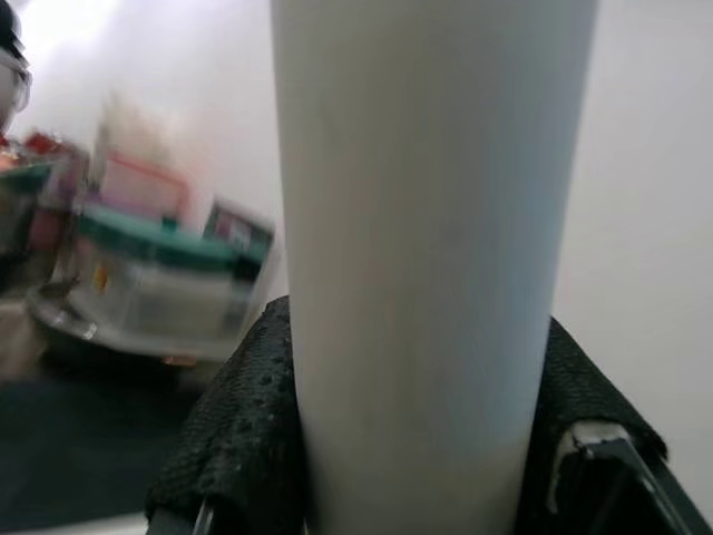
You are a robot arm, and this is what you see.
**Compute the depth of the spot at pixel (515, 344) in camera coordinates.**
5.5 centimetres

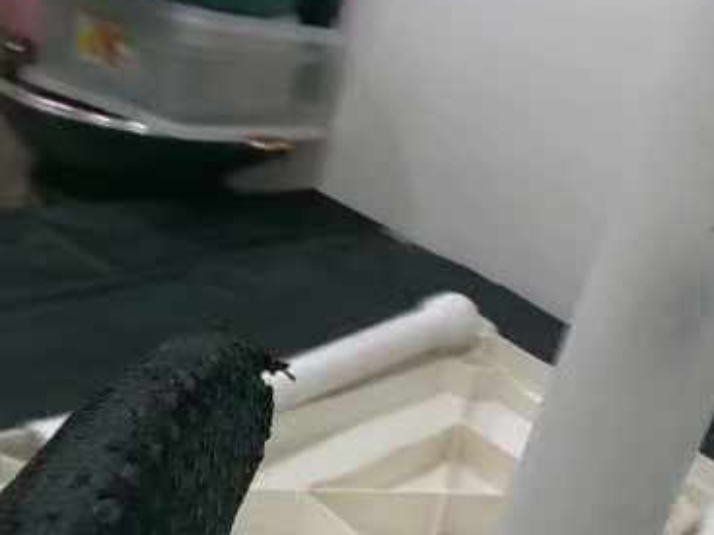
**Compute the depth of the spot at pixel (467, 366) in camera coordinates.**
62.7 centimetres

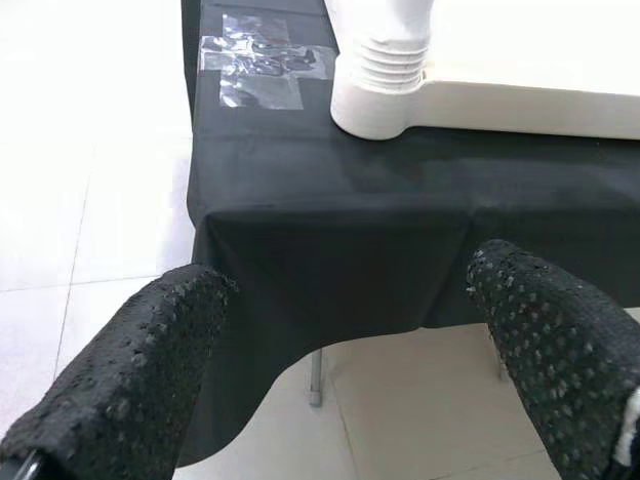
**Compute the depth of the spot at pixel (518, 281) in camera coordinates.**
8.3 centimetres

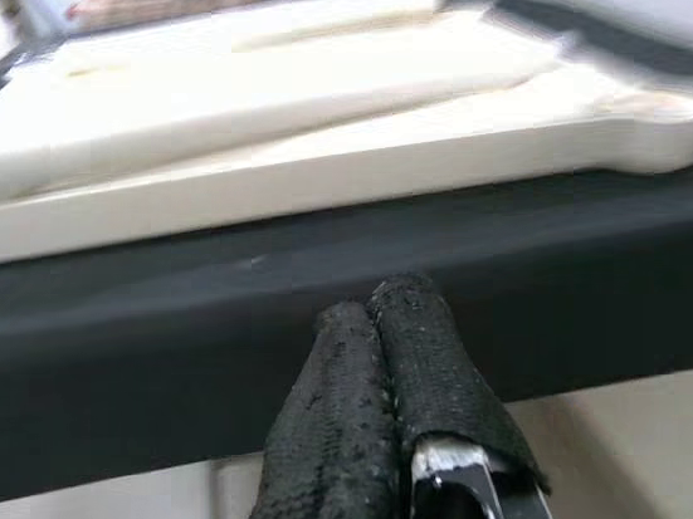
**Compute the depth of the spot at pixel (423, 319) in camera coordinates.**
8.1 centimetres

